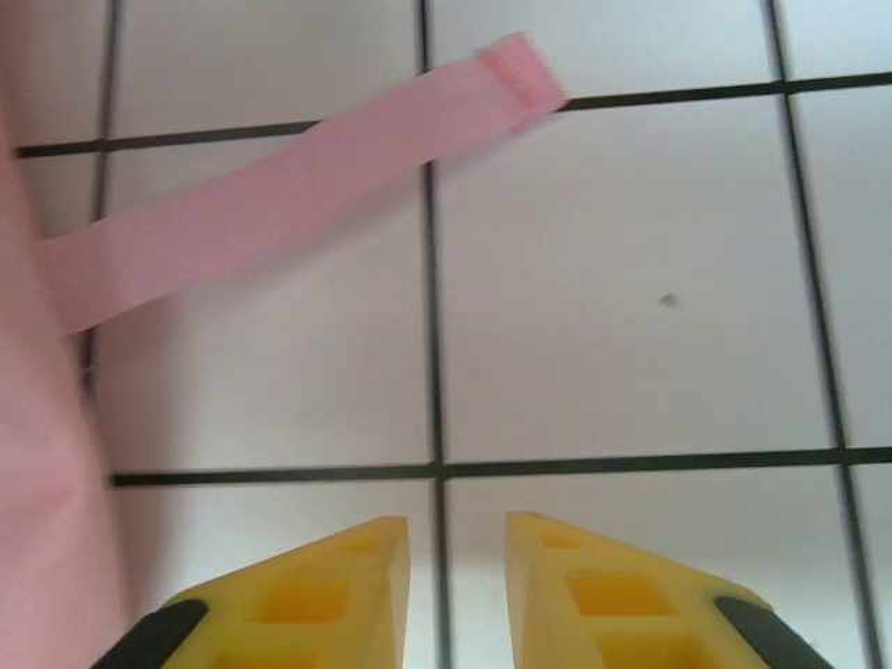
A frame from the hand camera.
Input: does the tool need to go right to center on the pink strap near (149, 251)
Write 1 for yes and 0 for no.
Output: 0
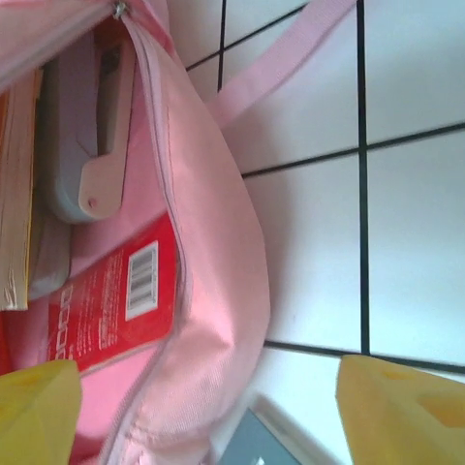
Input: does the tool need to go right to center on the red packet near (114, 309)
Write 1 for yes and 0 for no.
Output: 0
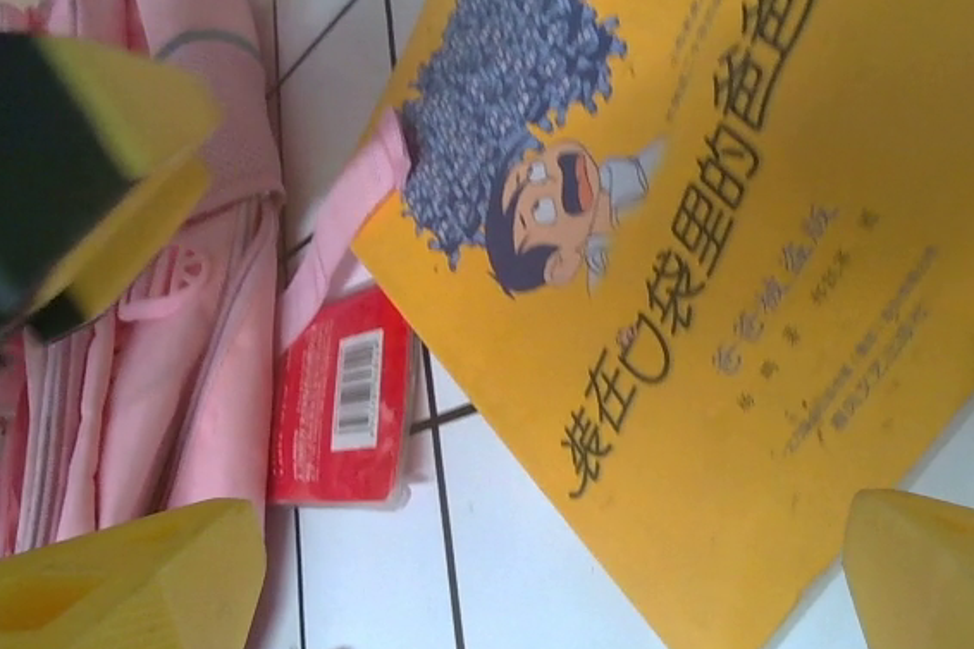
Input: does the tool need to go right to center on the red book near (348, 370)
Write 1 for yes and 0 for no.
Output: 0
